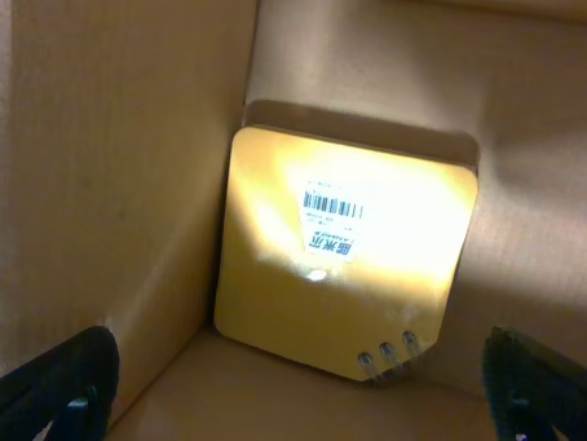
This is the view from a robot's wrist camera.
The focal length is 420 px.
Q: Side of the barcode label located at (331, 206) with respect to the end effector: left or right?
A: right
Q: What is the depth gap between the gripper fingertips and the barcode label located at (331, 206), along the approach direction only?
A: about 50 millimeters
